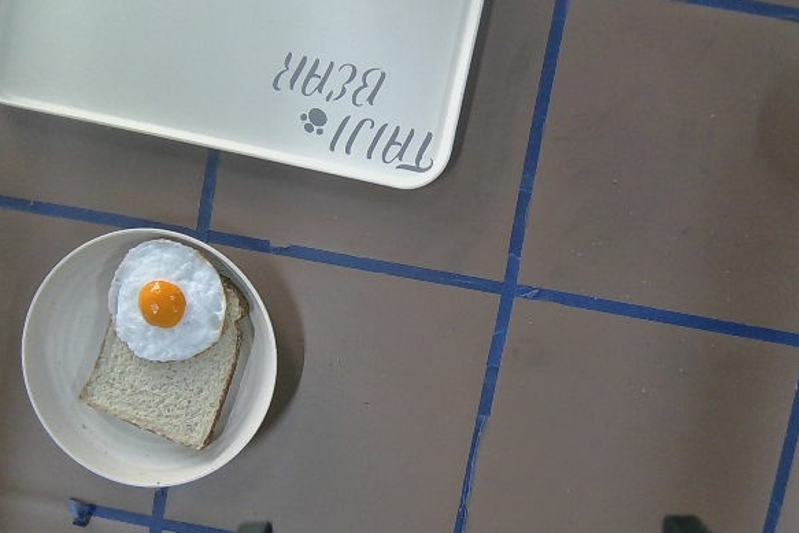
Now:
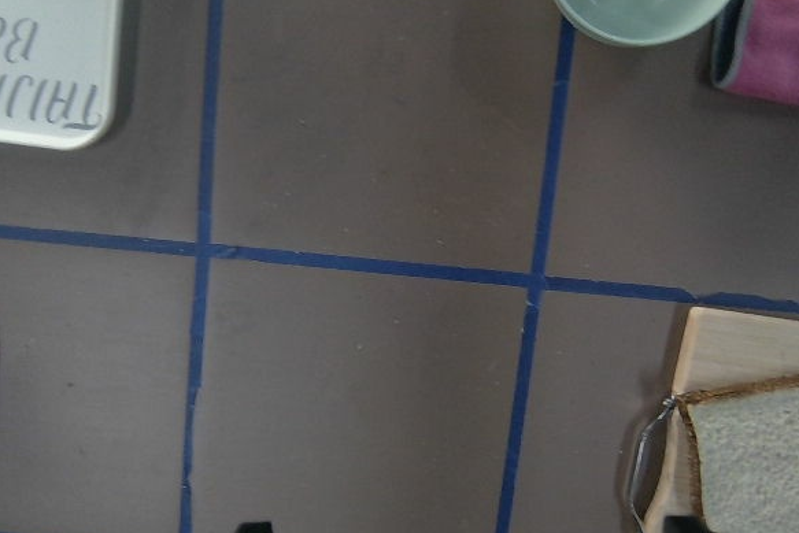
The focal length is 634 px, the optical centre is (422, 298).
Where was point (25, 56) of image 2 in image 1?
[370, 101]
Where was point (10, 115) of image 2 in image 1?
[348, 152]
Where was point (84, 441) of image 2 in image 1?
[369, 458]
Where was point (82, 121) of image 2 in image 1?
[415, 164]
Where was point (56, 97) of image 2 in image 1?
[394, 141]
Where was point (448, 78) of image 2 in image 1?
[752, 155]
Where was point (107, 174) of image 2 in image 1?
[430, 214]
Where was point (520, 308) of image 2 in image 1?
[796, 367]
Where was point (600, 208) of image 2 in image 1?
out of view
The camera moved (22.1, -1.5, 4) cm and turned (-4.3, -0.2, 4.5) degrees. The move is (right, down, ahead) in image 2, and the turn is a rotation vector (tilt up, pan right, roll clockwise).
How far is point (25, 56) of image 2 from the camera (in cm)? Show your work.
Match in image 1: (370, 101)
Lens distortion: small
With the camera's turn undone = (370, 101) rotated by (4.3, 0.2, -4.5) degrees = (353, 52)
Disparity in x = 353 - 25 = 328 px
Pixels from centre = 353 - 422 = -69 px
Depth = (focal length * move right - pixels from centre * move ahead) / disparity = (634 * 22.1 - (-69) * 4) / 328 = (14011.4 - (-276)) / 328 = 14287.4 / 328 = 43.6 cm
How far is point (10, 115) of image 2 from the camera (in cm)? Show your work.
Match in image 1: (348, 152)
Lens distortion: small
With the camera's turn undone = (348, 152) rotated by (4.3, 0.2, -4.5) degrees = (335, 107)
Disparity in x = 335 - 10 = 325 px
Pixels from centre = 335 - 422 = -87 px
Depth = (focal length * move right - pixels from centre * move ahead) / disparity = (634 * 22.1 - (-87) * 4) / 325 = (14011.4 - (-348)) / 325 = 14359.4 / 325 = 44.2 cm
